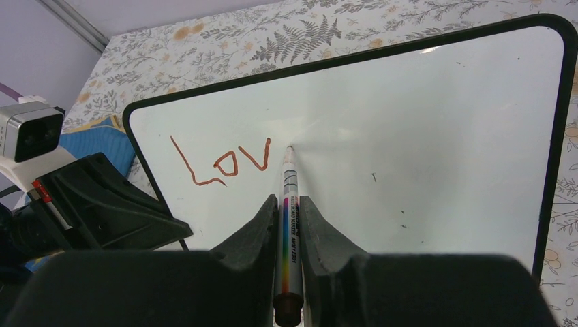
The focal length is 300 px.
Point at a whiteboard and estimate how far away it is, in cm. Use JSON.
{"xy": [416, 127], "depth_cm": 18.9}
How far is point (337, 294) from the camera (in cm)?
4.8
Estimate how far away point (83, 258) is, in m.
0.034
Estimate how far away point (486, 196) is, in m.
0.198
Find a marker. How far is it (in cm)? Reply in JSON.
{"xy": [287, 299], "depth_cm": 8.8}
